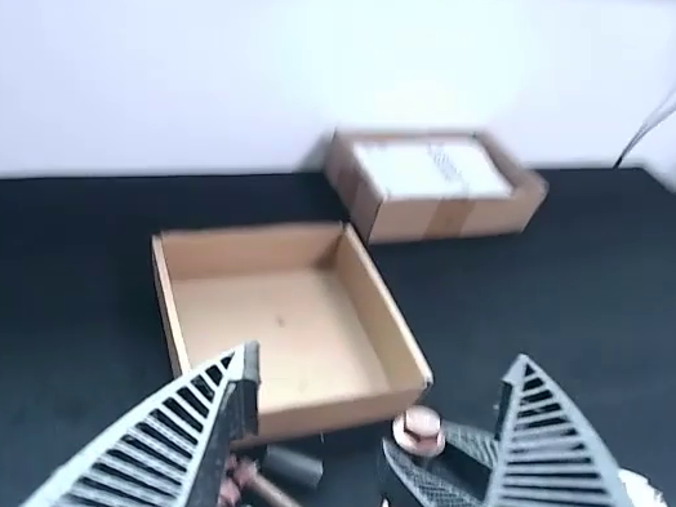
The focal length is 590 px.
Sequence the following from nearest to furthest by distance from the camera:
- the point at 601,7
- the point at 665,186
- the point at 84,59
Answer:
the point at 84,59
the point at 601,7
the point at 665,186

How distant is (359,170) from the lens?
20.26 inches

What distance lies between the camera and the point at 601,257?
1.980 ft

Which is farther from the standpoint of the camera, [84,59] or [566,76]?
[566,76]

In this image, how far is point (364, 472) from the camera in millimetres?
359

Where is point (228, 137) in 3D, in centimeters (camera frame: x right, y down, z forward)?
(-9.7, -10.4, 52.2)

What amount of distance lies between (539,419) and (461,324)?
1.249 feet

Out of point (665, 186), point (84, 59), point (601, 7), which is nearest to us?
point (84, 59)

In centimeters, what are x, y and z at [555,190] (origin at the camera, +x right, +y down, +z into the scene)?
(24.2, -7.0, 67.7)

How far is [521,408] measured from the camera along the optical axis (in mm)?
108

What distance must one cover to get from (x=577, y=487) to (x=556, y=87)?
0.592 m

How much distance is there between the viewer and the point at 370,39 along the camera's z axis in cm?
50.2

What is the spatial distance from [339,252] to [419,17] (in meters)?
0.212

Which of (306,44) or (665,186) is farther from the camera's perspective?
(665,186)

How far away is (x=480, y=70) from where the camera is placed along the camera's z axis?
0.562 m

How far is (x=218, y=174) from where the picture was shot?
20.92 inches

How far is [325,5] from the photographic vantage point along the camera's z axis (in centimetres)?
46.9

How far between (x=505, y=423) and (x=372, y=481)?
27.5cm

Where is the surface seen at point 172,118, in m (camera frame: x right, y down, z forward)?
(-0.139, -0.114, 0.488)

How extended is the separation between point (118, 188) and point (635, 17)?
507mm

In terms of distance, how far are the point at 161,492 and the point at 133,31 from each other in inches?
16.32

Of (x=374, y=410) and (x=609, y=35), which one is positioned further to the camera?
(x=609, y=35)

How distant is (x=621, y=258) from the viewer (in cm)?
61.2
